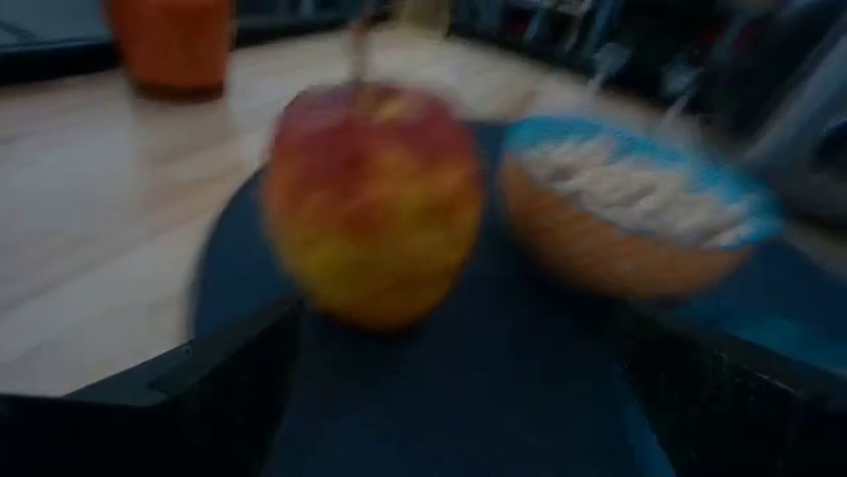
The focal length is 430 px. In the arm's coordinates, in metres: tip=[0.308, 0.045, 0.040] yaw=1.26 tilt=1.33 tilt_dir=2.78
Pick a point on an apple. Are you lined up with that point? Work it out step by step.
Apple: at (375, 190)
Where the gripper would land if lowered straight down: (422, 428)
Error right in the picture ≈ -0.029 m
Error up in the picture ≈ 0.025 m
Picture right, in the arm's axes = (cos(yaw), sin(yaw)) = (cos(1.26), sin(1.26)) = (0.306, 0.952)
Picture up, in the arm's axes = (-sin(yaw), cos(yaw)) = (-0.952, 0.306)
Move = error right × picture right + error up × picture up = -0.029 × (0.306, 0.952) + 0.025 × (-0.952, 0.306) = (-0.033, -0.020) m
New position = tip + move = (0.308, 0.045) + (-0.033, -0.020) = (0.275, 0.025) m
Distance to move = √((-0.033)² + (-0.020)²) = 0.039 m
Lined up (within 0.02 m)? 0.039 ≥ 0.02, so no
